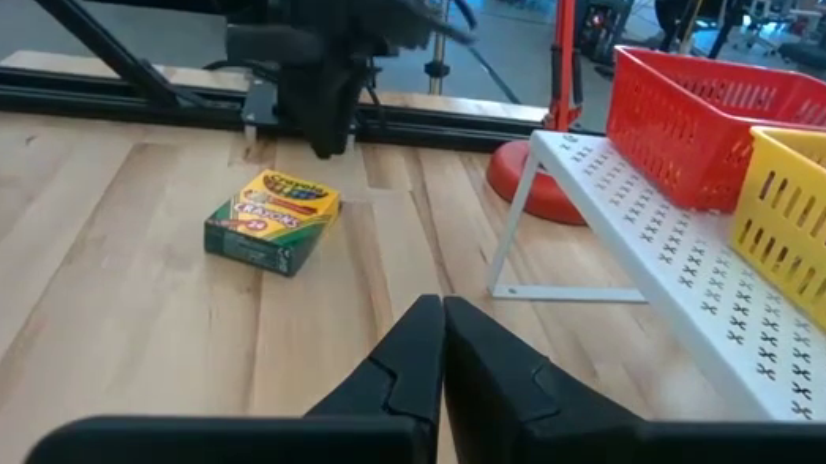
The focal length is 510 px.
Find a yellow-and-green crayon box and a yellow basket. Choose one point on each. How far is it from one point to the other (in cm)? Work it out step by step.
Yellow-and-green crayon box: pixel (266, 229), depth ≈ 38.3 cm
Yellow basket: pixel (812, 221), depth ≈ 20.2 cm
Gap across the image ≈ 26.5 cm
Depth gap = 38.3 - 20.2 = 18.1 cm
Straight-line distance = √(gap across the image² + depth gap²) = √(26.5² + 18.1²) = 32.1 cm
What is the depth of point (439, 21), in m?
0.366
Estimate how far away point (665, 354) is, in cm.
38.5
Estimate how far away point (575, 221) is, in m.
0.519
